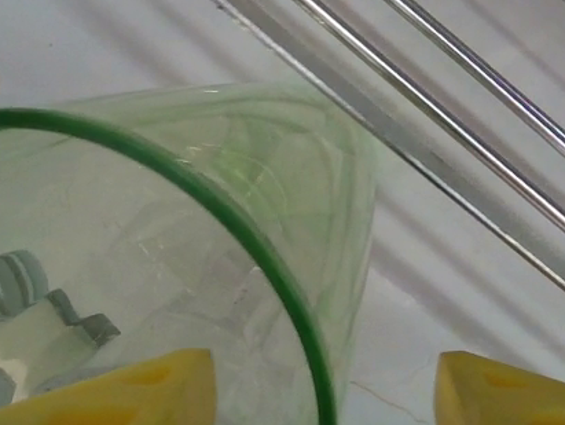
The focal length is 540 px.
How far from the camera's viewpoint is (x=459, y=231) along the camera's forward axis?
199 millimetres

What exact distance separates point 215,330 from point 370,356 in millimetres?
95

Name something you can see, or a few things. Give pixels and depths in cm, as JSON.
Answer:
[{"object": "cup", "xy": [156, 266], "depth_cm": 15.8}]

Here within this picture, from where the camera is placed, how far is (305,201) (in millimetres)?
145

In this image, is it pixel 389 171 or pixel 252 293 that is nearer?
pixel 252 293

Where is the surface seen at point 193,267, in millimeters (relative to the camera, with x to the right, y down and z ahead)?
(-25, 16, 158)

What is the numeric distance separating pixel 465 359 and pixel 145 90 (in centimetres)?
17.2

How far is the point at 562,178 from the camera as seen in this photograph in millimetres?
181

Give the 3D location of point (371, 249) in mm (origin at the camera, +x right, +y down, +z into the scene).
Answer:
(35, 14, 211)

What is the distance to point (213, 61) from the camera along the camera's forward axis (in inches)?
8.03

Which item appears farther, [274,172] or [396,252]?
[396,252]

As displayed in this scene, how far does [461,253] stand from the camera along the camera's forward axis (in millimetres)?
201

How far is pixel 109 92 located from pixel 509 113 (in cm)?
15.5

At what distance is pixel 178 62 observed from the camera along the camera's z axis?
8.20 inches

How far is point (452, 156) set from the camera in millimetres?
190

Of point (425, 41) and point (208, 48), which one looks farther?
point (208, 48)

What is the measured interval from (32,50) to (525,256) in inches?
8.36

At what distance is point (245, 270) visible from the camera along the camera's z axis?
0.158 m
